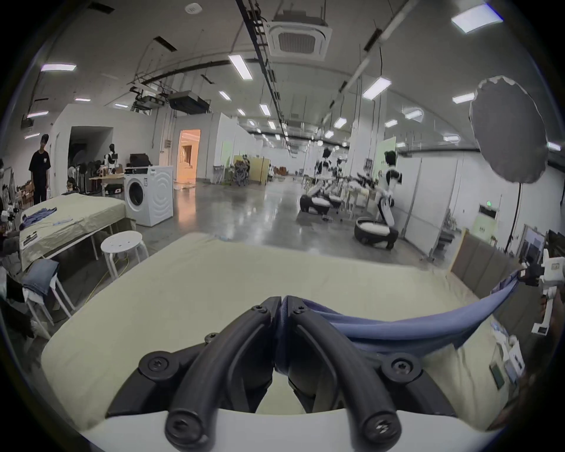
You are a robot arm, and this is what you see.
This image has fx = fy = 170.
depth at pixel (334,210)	4.645m
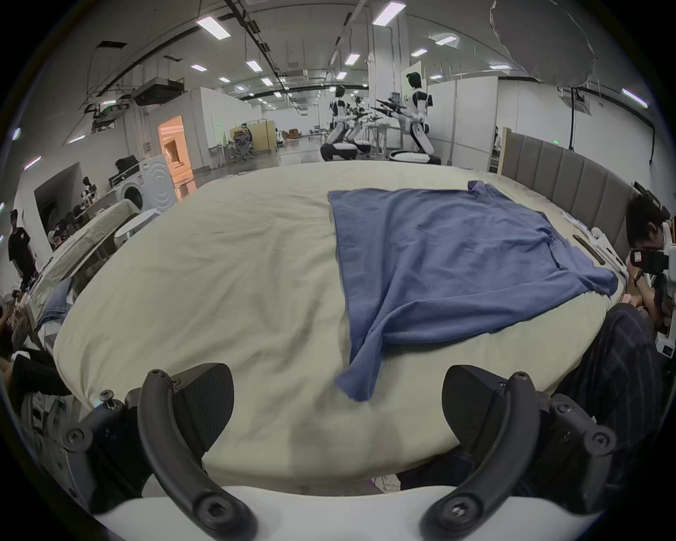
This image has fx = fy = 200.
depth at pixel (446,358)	0.155m
